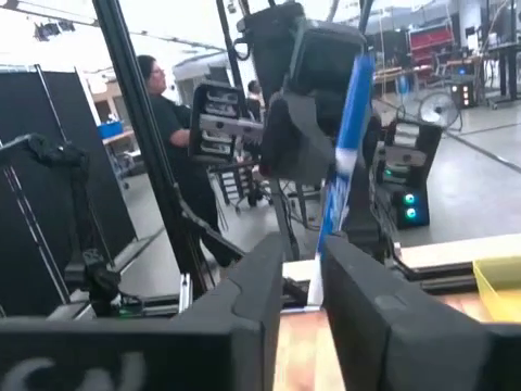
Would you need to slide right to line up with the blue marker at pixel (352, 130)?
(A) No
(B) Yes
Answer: B
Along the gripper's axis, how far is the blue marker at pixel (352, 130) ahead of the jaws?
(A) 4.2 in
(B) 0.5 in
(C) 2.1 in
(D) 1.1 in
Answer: A
